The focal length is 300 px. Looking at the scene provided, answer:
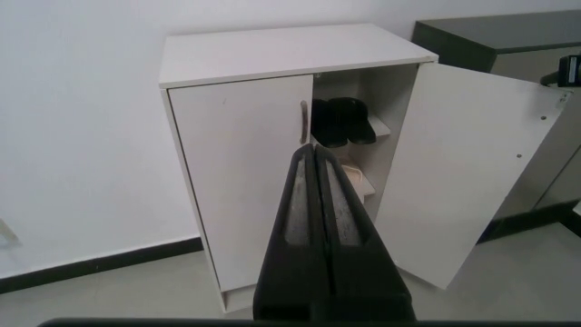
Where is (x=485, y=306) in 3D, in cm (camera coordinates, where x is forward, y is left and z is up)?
(83.8, -54.8, -38.9)

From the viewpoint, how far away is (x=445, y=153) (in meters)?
0.535

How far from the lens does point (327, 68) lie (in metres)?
0.421

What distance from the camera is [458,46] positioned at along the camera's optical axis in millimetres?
571

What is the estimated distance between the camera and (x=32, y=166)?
0.630 meters

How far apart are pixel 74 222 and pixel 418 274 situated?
86.2cm

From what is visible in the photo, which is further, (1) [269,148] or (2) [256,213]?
(2) [256,213]

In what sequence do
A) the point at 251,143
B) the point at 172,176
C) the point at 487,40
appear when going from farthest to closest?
the point at 172,176 > the point at 487,40 > the point at 251,143

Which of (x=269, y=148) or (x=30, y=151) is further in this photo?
(x=30, y=151)

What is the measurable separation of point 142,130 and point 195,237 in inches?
14.76

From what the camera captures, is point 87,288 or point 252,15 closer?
point 252,15

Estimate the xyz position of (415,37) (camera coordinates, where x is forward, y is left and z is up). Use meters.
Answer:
(0.685, -0.287, 0.300)

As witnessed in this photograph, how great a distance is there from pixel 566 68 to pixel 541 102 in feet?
0.209

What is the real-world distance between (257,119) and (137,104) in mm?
320

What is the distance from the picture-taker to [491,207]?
21.29 inches

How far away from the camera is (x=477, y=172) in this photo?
0.520 m

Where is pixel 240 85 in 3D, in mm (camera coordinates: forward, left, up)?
(405, 68, 111)

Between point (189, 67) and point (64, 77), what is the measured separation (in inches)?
12.33

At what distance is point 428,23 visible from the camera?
64.6cm

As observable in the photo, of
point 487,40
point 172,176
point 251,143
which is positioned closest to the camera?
point 251,143

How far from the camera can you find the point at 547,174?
2.771ft

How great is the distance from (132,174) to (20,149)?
0.690 feet

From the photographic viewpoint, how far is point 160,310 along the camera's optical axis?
79.1 centimetres
